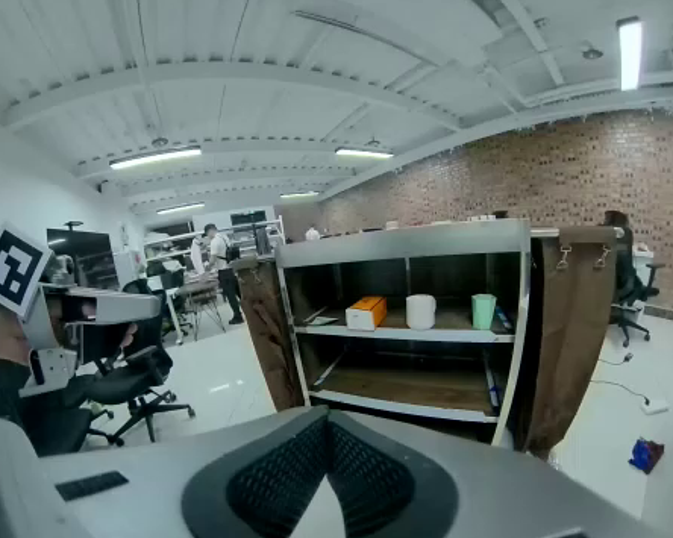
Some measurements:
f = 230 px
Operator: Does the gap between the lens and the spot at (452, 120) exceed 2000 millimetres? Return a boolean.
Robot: true
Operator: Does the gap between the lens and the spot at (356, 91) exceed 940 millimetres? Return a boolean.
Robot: true
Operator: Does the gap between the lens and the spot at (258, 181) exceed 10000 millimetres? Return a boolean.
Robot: false
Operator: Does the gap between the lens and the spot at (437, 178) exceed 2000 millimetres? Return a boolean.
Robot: true
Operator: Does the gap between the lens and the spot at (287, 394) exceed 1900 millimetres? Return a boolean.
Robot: false
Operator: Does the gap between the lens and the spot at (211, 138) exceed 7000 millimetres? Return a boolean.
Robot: false
